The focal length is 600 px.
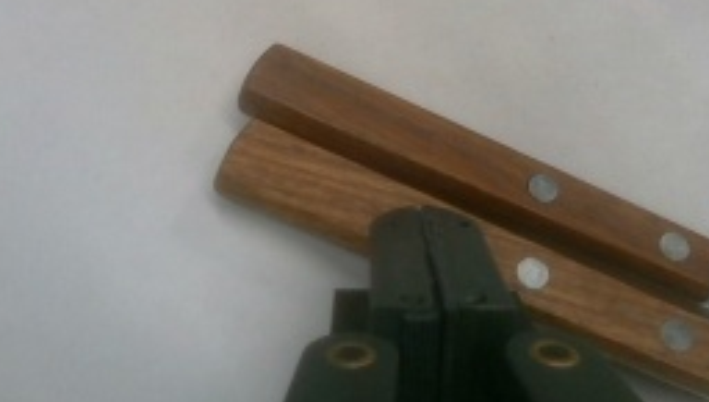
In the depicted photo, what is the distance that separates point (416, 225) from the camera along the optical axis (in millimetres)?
93

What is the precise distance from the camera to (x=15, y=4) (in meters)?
0.136

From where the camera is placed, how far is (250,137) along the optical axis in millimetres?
111

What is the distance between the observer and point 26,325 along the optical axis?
0.110m

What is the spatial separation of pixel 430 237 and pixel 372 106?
0.025 meters

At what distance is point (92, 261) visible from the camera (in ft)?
0.378

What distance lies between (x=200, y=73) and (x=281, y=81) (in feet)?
0.118

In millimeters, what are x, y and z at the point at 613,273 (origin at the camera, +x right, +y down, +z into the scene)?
(42, 12, 96)

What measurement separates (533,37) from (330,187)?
75mm

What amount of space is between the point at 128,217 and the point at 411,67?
0.069 meters

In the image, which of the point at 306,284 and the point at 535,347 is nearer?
the point at 535,347

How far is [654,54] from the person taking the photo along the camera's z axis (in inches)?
5.62

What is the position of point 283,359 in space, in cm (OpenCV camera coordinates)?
(-1.3, 2.9, 11.1)

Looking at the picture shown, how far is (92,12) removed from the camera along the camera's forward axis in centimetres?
13.7

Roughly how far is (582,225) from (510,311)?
2.8cm

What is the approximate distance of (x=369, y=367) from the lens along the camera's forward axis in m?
0.067

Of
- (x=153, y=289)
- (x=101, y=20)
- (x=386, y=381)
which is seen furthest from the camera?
(x=101, y=20)

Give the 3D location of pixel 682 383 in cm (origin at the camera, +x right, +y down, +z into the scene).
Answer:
(5.0, 2.8, 8.9)

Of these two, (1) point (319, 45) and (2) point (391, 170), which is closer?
(2) point (391, 170)

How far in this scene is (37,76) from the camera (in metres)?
0.130

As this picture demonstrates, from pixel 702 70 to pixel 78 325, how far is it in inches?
5.80

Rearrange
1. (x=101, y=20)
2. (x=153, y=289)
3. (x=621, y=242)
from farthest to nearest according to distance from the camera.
(x=101, y=20) > (x=153, y=289) > (x=621, y=242)
